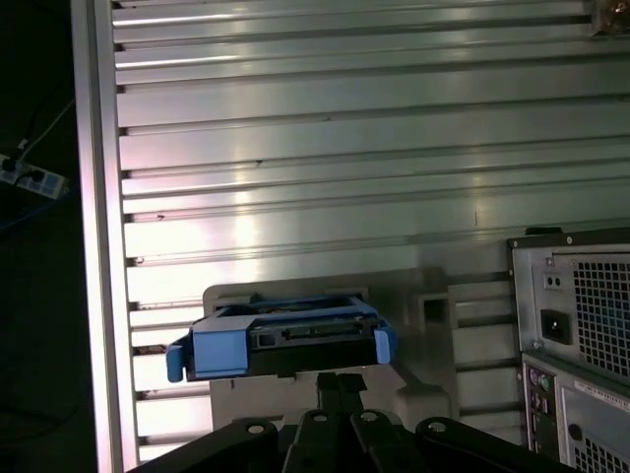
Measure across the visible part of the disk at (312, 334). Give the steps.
Real span ≈ 11.0 cm
Opposite edges: (169, 346), (390, 328)
Apparent span = √((390 - 169)² + (346 - 328)²) = 222 px
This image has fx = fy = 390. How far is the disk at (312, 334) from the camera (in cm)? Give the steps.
Depth = focal length · real span / apparent span = 390 · 11.0 / 222 = 19.3 cm
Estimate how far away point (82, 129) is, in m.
0.355
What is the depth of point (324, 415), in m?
0.116
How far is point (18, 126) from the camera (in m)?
1.186
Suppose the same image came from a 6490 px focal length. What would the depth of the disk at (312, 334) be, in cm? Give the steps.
Depth = focal length · real span / apparent span = 6490 · 11.0 / 222 = 321.6 cm
